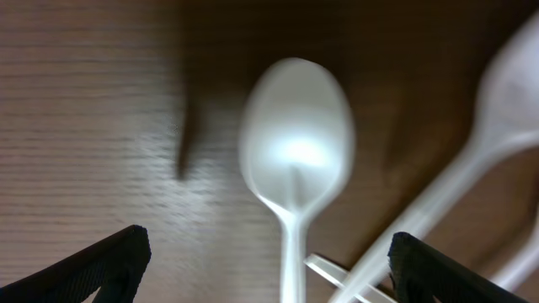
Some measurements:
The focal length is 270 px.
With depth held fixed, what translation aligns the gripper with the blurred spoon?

0.011 m to the right and 0.024 m up

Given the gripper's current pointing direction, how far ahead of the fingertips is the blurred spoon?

0.023 m

